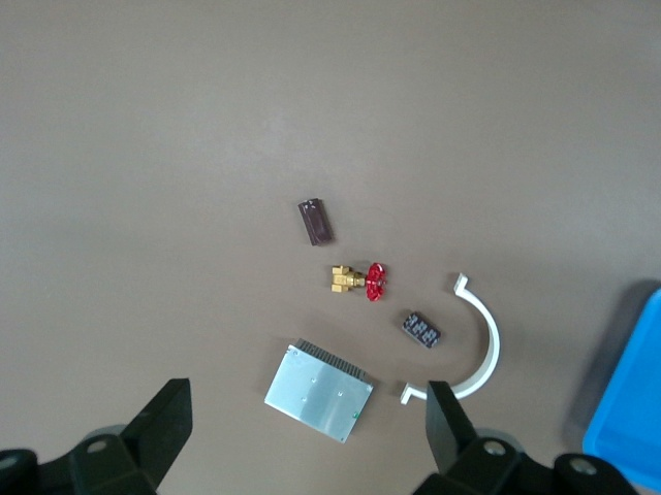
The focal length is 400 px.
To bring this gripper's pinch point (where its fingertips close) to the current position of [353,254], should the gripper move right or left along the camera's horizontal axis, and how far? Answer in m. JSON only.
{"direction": "right", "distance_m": 0.039}

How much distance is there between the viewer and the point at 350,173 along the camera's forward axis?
55.5 cm

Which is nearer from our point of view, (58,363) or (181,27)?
(181,27)

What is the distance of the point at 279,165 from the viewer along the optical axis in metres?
0.569

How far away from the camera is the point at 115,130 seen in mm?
600

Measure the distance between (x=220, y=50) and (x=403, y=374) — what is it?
20.93 inches

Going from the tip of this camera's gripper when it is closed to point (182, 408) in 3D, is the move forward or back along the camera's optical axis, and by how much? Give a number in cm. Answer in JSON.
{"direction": "back", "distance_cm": 2.0}

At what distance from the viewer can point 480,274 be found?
0.544m

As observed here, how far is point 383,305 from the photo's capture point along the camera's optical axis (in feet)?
1.869

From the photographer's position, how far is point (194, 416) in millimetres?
637

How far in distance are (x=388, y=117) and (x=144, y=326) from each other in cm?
48.9

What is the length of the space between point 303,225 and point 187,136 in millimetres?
215

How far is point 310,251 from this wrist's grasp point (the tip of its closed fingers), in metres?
0.418

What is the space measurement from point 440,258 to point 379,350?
0.158 m

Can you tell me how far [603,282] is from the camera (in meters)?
0.521

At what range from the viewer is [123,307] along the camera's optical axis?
63.4 cm

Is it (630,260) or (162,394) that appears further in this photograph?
(630,260)

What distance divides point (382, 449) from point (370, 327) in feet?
0.619

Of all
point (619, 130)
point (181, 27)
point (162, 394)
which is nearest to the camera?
point (162, 394)

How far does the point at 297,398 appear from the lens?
56.5cm

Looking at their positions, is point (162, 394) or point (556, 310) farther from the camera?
point (556, 310)

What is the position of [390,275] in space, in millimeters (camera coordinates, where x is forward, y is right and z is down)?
(563, 80, 34)

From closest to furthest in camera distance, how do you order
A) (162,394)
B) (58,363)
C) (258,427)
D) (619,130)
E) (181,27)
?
(162,394), (619,130), (181,27), (258,427), (58,363)

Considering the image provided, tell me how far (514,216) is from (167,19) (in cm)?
55.8

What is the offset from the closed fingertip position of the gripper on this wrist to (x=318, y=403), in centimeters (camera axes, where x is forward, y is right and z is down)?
(39.7, -1.1, 15.2)

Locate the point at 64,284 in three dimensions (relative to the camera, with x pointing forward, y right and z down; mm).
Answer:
(644, -437, 53)

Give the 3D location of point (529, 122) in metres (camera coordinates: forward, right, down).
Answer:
(0.512, 0.252, -0.167)
